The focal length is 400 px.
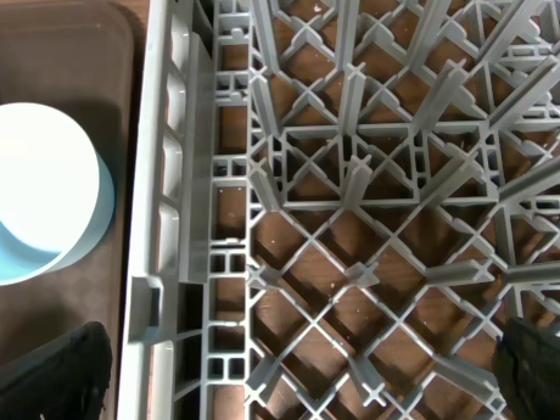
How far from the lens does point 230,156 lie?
0.29 metres

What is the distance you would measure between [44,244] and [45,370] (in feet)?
0.83

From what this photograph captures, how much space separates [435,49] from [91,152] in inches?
10.18

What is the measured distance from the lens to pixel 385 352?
26.0 centimetres

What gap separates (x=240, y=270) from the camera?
27.6cm

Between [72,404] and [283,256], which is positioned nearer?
[72,404]

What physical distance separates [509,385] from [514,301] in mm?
191

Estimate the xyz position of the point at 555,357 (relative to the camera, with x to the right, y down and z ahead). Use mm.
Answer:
(53, 28, 73)

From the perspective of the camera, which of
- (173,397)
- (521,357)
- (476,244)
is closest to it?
(521,357)

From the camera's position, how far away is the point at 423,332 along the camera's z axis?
10.23 inches

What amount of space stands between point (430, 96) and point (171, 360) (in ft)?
0.69

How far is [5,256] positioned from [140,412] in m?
0.17

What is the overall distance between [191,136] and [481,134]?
0.658ft

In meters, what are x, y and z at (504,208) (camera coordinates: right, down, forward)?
(0.152, -0.001, 0.259)

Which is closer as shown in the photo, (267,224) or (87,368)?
(87,368)

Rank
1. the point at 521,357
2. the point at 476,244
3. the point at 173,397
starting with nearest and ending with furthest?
the point at 521,357
the point at 173,397
the point at 476,244

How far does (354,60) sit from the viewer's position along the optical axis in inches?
11.95

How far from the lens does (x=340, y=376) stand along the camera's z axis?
0.843ft

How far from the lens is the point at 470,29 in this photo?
29.6cm

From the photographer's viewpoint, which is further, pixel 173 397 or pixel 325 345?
pixel 325 345

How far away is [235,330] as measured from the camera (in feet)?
0.89

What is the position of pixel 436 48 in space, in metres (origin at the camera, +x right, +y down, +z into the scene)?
(0.121, -0.125, 0.299)

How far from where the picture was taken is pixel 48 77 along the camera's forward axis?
0.33 m
